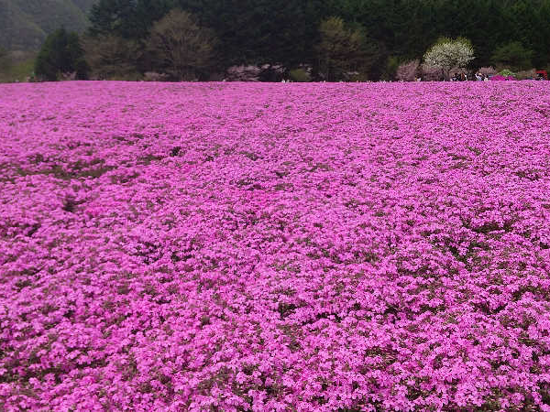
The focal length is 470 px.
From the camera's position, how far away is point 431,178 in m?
12.9

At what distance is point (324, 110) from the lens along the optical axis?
22424mm

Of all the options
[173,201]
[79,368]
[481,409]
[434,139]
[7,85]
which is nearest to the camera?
[481,409]

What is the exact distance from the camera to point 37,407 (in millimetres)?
6415

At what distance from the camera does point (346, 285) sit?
336 inches

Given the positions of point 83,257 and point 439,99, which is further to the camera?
point 439,99

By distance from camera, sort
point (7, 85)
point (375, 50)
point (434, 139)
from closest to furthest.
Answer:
point (434, 139) < point (7, 85) < point (375, 50)

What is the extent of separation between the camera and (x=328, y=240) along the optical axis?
10.1m

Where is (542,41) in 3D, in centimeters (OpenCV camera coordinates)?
(3606, -2222, 6398)

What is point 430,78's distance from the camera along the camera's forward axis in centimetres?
5049

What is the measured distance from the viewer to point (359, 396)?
6224mm

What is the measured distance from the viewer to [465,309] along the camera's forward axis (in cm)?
778

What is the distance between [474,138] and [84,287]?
13140mm

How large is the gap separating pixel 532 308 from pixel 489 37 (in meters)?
65.6

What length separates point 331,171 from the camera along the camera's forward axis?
14.1 m

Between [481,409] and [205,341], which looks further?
[205,341]

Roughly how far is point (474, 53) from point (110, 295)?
215ft

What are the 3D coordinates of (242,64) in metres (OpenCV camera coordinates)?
(-4.40, -19.11, 62.71)

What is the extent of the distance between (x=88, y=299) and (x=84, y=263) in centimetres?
135

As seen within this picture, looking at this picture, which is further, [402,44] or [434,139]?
[402,44]

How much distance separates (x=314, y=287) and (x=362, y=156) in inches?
299

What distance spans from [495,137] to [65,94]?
26.9m

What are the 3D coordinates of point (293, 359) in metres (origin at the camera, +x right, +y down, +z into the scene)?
(0.28, 2.29, 6.95)
